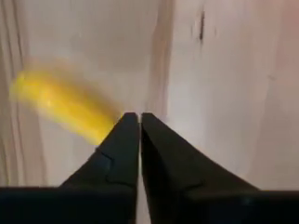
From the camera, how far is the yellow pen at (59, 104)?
14.1 cm
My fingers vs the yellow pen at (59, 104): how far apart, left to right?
Left: 3.6 cm
